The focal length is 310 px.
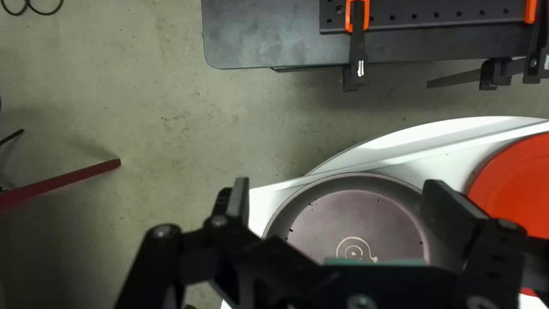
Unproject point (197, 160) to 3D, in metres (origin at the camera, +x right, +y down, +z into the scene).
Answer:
(-0.368, 0.025, 1.501)

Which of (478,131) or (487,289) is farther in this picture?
(478,131)

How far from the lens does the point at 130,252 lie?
1.63 meters

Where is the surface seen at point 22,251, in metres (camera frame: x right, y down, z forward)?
(-1.390, 0.529, 1.736)

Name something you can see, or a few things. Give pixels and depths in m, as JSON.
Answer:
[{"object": "pan", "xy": [355, 215], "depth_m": 0.526}]

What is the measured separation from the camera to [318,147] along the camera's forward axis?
140.6 cm

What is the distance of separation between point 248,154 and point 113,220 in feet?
2.62

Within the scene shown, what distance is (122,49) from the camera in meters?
1.47

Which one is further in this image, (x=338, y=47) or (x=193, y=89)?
(x=193, y=89)

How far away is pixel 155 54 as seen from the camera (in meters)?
1.45

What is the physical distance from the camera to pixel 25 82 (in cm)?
157.1

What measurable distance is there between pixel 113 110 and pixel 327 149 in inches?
40.98

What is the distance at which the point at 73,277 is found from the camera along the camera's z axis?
5.630 feet

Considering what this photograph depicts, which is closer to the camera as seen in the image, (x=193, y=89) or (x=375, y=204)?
(x=375, y=204)

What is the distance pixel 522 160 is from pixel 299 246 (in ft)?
1.22

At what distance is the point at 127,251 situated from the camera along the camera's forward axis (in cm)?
163.5

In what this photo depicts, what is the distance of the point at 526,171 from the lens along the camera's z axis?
0.48 meters

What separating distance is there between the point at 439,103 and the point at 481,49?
99.0 cm
